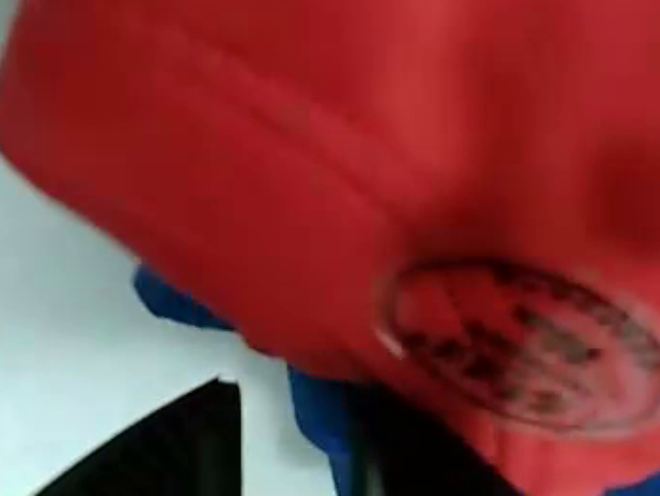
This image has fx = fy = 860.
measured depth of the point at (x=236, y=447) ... 4.9 inches
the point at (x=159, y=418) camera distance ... 4.6 inches
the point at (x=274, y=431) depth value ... 5.7 inches
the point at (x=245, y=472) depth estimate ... 5.8 inches
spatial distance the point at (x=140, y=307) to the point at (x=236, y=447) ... 1.1 inches
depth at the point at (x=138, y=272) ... 5.0 inches
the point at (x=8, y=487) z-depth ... 5.7 inches
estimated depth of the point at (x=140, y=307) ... 5.4 inches
